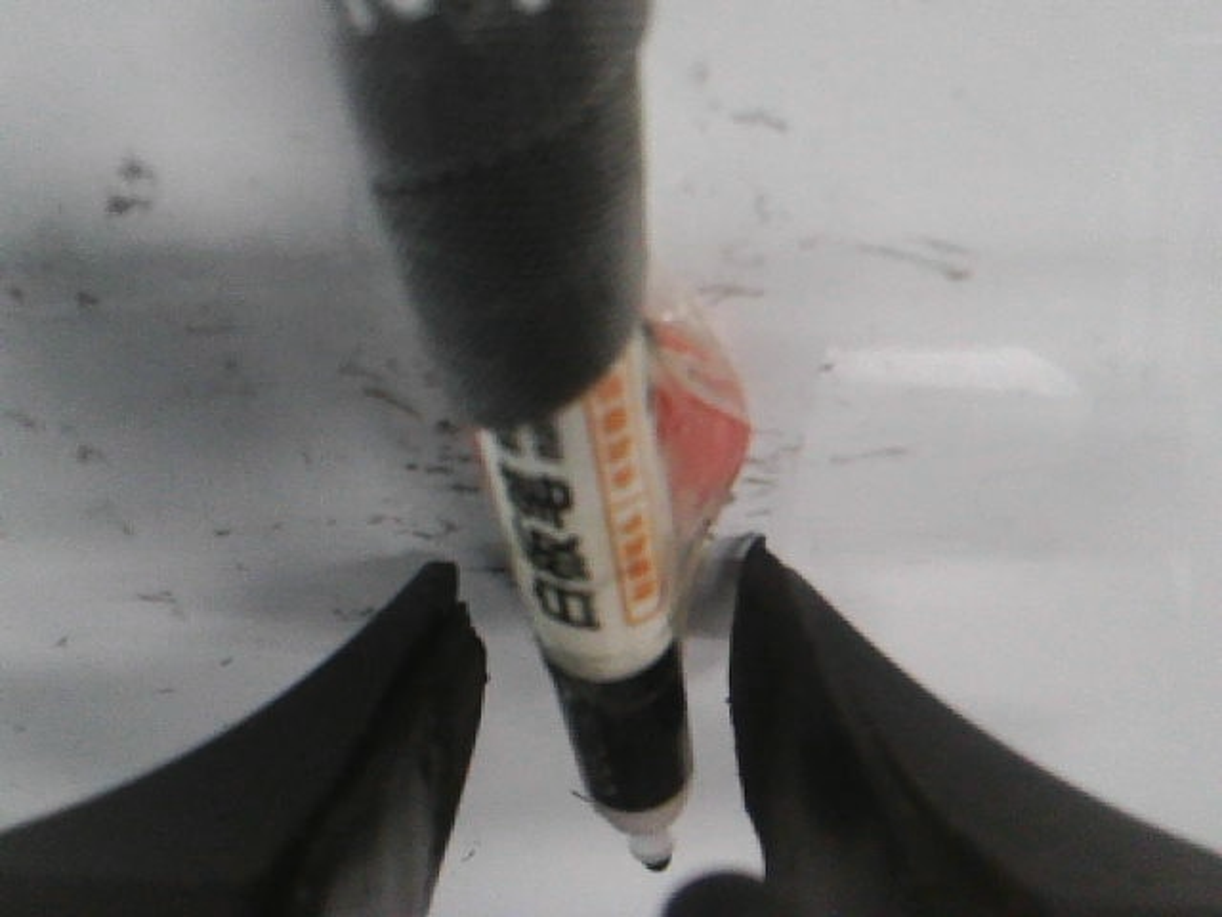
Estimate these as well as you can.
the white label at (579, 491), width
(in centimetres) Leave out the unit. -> 1.6
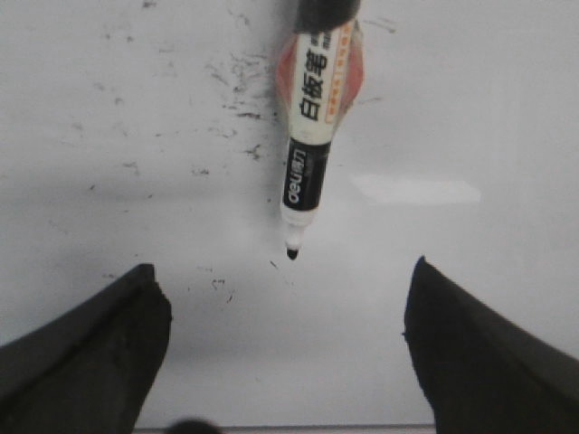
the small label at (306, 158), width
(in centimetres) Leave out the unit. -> 1.3
